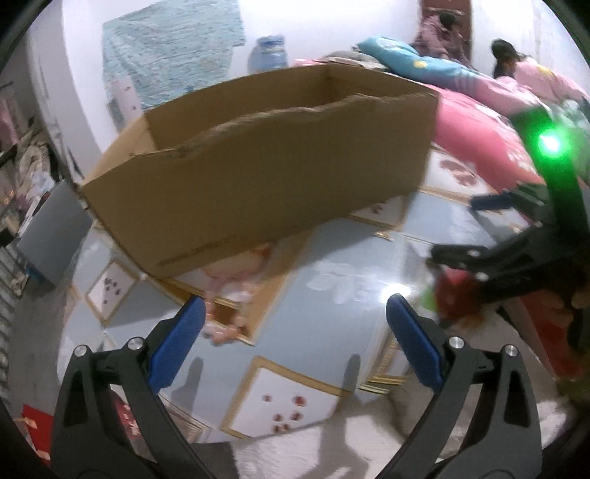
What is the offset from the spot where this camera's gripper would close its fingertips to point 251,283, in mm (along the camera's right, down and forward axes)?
(-35, 3, 40)

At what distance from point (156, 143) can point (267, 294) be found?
28.4 cm

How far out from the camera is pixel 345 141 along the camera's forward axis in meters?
0.150

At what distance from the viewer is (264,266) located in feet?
0.591

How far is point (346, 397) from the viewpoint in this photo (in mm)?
112

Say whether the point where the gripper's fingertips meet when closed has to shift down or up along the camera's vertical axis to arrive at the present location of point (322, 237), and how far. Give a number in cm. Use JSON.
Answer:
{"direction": "up", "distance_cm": 3.3}

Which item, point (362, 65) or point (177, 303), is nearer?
point (177, 303)

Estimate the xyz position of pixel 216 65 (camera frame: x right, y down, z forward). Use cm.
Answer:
(-74.5, -157.1, 156.6)

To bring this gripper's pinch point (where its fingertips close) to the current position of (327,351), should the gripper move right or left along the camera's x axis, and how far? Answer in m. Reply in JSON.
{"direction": "right", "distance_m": 0.020}

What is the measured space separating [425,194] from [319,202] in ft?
0.427

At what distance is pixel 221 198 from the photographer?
14.7 centimetres

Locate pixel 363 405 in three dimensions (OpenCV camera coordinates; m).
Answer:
(0.041, 0.106, 0.107)

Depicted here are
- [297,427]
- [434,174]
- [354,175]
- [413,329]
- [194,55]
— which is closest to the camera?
[413,329]

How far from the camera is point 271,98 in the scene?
30.0 centimetres

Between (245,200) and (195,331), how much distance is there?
94mm

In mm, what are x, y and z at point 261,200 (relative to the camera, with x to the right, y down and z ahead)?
(-25, -25, 162)

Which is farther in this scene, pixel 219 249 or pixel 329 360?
pixel 219 249

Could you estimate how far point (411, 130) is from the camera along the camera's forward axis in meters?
0.163

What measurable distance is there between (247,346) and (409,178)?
212 millimetres

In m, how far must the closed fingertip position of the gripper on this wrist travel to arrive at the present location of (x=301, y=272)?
0.043

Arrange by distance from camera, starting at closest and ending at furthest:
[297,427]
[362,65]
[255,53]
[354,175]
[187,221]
1. [297,427]
2. [187,221]
3. [354,175]
4. [362,65]
5. [255,53]

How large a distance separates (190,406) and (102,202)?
15.0 centimetres

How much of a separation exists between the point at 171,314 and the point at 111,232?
0.267 feet

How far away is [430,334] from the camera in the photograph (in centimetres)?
7.2

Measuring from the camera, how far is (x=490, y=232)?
0.576 feet

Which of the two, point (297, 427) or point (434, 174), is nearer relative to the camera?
point (297, 427)

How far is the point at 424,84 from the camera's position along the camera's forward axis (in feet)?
1.835
